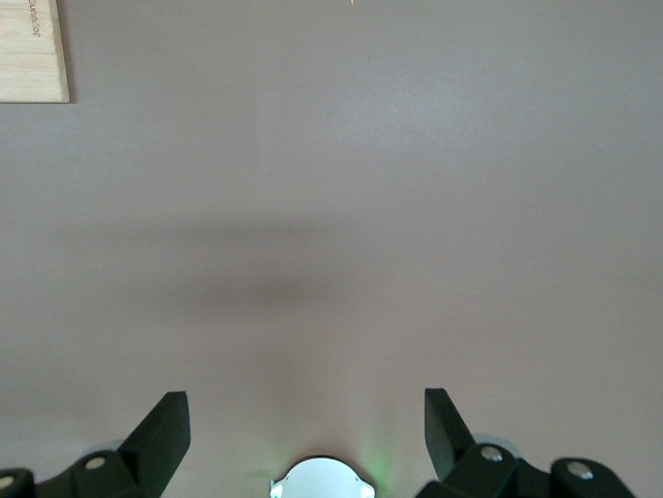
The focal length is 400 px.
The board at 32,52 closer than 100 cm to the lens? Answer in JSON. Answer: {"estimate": true}
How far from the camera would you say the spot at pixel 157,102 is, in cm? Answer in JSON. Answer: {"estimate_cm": 59.3}
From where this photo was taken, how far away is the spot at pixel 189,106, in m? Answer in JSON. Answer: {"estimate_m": 0.593}
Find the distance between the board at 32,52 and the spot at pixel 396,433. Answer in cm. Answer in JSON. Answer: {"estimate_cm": 83.0}
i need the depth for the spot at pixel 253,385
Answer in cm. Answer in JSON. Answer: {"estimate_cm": 69.5}
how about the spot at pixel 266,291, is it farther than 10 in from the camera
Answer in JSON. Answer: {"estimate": true}
